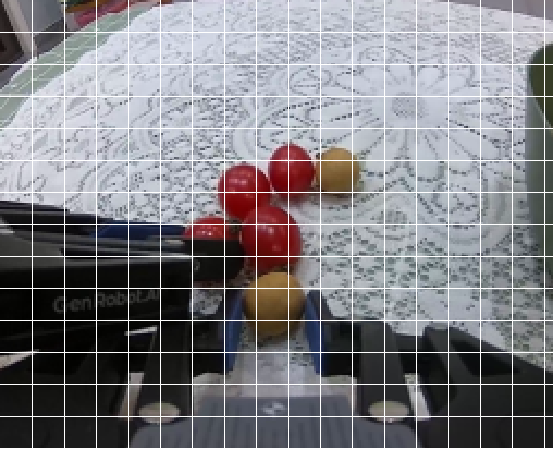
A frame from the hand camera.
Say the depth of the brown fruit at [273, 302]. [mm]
150 mm

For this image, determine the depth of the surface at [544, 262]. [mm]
171 mm

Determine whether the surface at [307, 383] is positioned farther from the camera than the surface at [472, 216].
no

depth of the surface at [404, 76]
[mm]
299 mm

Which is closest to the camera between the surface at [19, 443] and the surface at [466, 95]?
the surface at [19, 443]

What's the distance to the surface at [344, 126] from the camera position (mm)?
267 mm

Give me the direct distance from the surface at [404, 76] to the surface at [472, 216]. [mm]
156 mm

